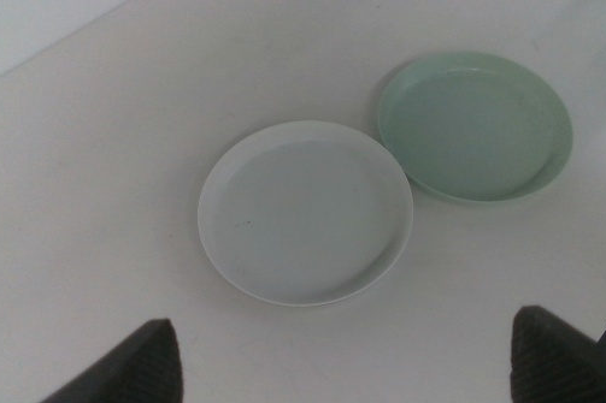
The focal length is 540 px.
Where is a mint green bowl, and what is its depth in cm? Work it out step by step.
Location: (474, 118)
Edge pixels: (380, 126), (570, 126)
Size in pixels = 570 - 380 = 190 px
Physical size ~ 19.2 cm
Depth = focal length * physical size / size in pixels = 540 * 19.2 / 190 = 54.6 cm
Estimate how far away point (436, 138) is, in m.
0.554
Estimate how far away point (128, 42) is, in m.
0.626
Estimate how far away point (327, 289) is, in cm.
44.9
